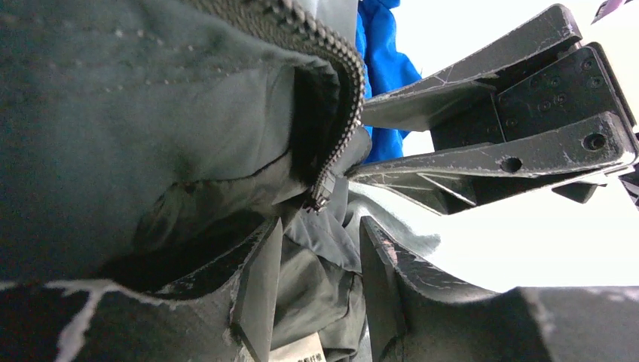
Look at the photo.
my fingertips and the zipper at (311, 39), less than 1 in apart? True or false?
False

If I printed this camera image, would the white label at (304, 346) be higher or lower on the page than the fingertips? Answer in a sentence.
In the camera image, the white label at (304, 346) appears lower than the fingertips.

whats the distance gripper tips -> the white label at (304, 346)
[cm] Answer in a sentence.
From the fingertips, the distance to the white label at (304, 346) comes to 6.3 cm.

